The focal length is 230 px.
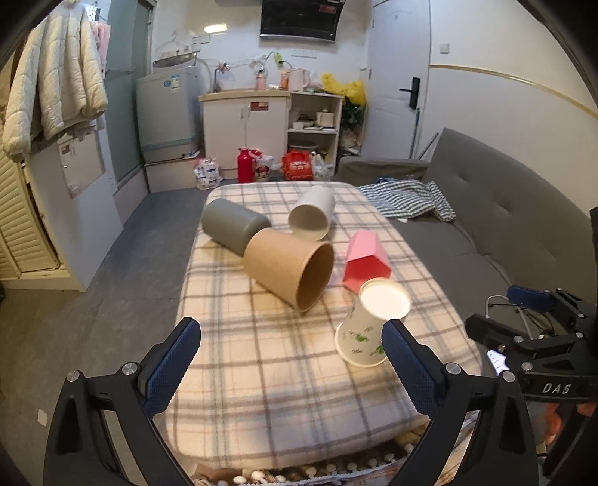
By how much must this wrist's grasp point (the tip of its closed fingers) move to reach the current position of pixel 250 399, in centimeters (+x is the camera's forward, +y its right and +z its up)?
(6.3, -3.9, -10.7)

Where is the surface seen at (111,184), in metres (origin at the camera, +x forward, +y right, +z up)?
(1.147, -1.204, 0.478)

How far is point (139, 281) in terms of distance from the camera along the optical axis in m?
0.956

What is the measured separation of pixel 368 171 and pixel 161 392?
124.6 centimetres

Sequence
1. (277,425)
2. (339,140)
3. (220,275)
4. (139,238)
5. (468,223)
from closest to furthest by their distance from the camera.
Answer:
(277,425), (220,275), (468,223), (139,238), (339,140)

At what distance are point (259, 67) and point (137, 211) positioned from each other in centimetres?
170.2

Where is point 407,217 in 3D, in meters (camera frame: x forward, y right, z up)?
(0.903, 0.509, 0.168)

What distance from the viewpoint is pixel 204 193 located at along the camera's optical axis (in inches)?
67.73

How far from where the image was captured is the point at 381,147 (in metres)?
1.751

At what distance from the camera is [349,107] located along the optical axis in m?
1.774

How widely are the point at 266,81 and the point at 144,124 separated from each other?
1.096 m

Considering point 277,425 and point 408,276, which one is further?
point 408,276

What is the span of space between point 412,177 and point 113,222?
186.4cm

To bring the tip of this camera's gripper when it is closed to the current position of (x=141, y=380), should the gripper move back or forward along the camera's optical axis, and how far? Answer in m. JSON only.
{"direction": "back", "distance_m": 0.072}

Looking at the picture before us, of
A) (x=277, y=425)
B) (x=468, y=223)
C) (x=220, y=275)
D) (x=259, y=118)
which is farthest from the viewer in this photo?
(x=259, y=118)

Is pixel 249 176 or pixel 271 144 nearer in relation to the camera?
pixel 249 176

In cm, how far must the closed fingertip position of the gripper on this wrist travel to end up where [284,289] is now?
11.8

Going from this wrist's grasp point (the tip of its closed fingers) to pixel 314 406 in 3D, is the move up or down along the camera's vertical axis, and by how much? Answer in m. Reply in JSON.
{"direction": "down", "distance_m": 0.113}

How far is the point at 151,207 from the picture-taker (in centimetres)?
154.2

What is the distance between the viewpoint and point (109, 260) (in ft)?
3.464

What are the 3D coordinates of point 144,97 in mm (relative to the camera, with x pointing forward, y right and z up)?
(1218, -1158, 1257)

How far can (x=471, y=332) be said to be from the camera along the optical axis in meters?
0.118

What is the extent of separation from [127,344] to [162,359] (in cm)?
91.5

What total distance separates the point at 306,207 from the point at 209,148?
1.753 meters

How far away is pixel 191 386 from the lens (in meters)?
0.195

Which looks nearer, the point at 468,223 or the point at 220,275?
the point at 220,275

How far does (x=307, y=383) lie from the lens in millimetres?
210
